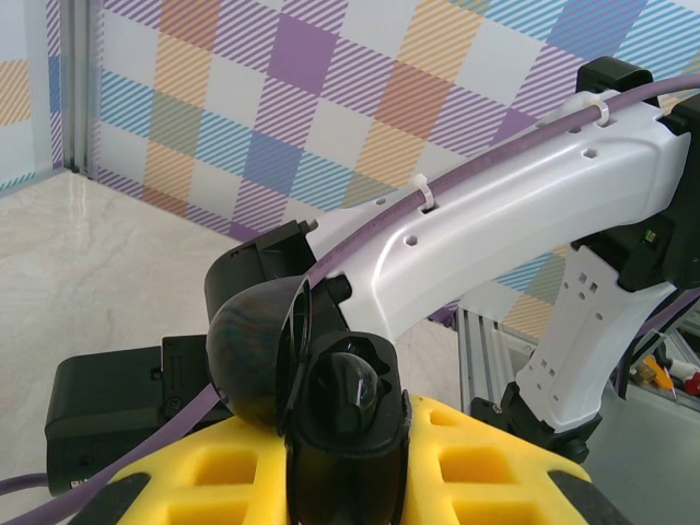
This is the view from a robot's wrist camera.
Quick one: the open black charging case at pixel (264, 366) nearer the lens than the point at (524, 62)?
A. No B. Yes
B
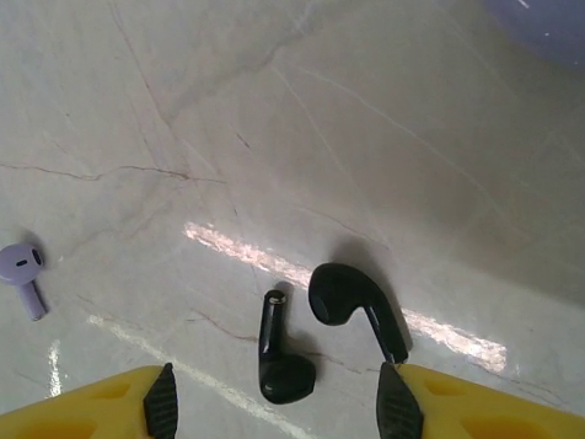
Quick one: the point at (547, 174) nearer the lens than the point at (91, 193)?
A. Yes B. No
A
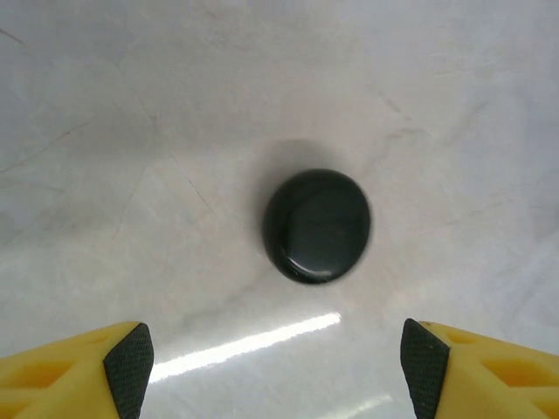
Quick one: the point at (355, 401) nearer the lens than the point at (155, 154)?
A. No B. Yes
A
